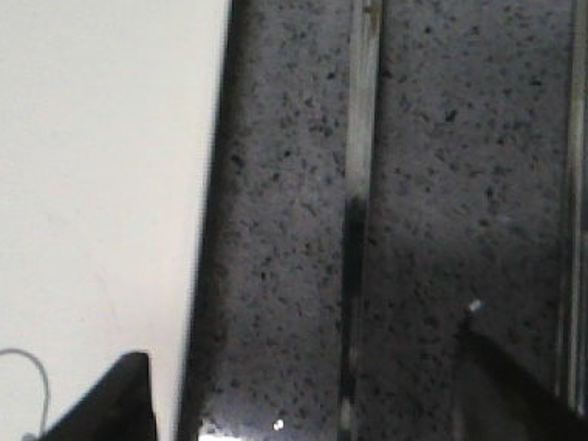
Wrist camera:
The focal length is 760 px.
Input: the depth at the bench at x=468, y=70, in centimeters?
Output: Maybe 21 centimeters.
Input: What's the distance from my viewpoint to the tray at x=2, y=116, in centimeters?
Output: The tray at x=2, y=116 sits about 22 centimeters away.
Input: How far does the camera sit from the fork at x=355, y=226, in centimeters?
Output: It's roughly 21 centimeters from the lens.
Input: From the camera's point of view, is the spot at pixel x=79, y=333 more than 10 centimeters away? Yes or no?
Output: yes
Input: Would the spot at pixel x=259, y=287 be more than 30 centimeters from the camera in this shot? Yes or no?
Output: no
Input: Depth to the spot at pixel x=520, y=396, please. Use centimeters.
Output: Depth: 9 centimeters.
